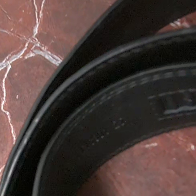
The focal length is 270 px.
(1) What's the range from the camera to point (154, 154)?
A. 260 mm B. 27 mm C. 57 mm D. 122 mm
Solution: D
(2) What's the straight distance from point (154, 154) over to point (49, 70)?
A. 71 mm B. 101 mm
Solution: A
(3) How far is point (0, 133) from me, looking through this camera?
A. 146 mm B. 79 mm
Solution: A
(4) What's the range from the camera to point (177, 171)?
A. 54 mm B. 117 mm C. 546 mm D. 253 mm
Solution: B
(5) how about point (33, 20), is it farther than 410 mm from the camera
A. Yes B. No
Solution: B
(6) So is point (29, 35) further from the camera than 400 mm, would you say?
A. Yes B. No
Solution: B
